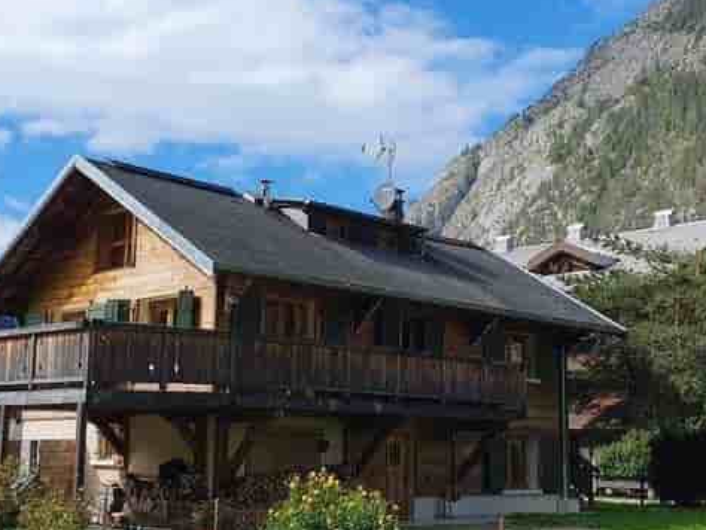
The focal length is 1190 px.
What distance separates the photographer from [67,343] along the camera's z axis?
853 inches

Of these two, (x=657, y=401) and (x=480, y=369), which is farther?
(x=657, y=401)

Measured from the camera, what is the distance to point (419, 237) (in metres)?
34.2

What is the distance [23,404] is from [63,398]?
5.38 feet

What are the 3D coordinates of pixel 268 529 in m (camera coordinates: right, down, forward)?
(-0.97, 3.05, 13.77)

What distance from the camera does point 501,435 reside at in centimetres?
3307

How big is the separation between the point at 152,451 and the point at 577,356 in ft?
54.7

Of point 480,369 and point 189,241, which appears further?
point 480,369

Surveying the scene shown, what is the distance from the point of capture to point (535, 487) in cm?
3442

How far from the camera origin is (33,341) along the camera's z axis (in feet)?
74.0

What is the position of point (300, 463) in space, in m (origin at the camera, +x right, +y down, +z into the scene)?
(-1.21, 4.57, 27.39)

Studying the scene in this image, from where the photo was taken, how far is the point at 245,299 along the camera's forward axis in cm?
2553

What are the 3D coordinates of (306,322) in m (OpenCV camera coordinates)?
(-1.08, 1.32, 27.30)

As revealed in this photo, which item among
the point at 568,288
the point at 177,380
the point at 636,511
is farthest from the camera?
the point at 568,288

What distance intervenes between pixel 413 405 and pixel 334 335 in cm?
247

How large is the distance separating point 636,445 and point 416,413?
67.7ft

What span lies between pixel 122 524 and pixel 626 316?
20586 millimetres

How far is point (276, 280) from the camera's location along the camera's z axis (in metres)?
25.6

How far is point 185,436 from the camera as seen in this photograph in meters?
24.1

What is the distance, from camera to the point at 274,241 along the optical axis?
27.1m

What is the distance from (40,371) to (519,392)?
12.5 m

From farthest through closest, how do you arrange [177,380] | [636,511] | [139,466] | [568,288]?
[568,288] > [636,511] > [139,466] > [177,380]
